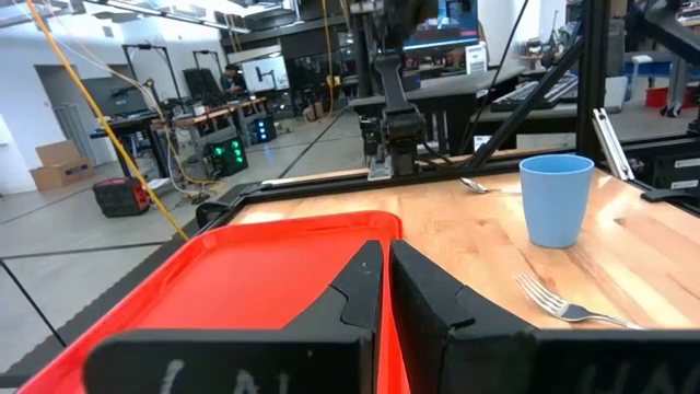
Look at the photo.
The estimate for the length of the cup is 11.7 centimeters.
